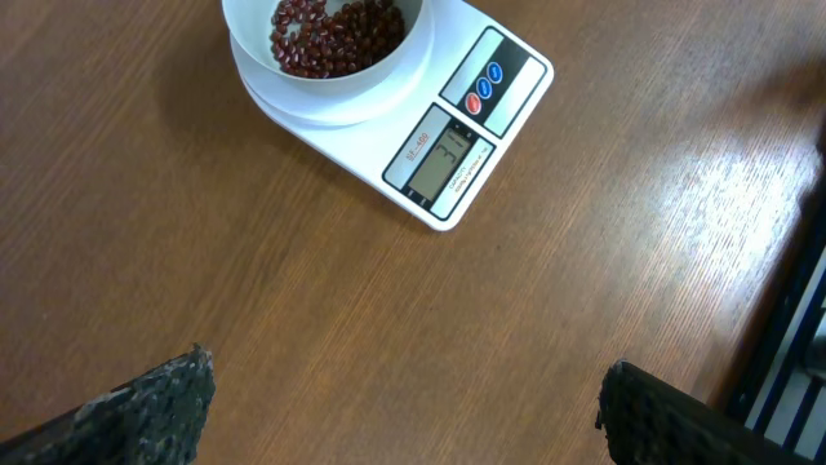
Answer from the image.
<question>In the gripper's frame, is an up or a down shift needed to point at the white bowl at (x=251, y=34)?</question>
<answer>Up</answer>
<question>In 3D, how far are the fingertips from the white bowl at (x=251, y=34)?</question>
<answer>Around 25.0 centimeters</answer>
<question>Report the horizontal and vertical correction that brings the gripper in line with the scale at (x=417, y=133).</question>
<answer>Right by 0.3 centimeters and up by 0.5 centimeters</answer>
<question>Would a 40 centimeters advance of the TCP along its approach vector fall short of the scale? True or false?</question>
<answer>False</answer>
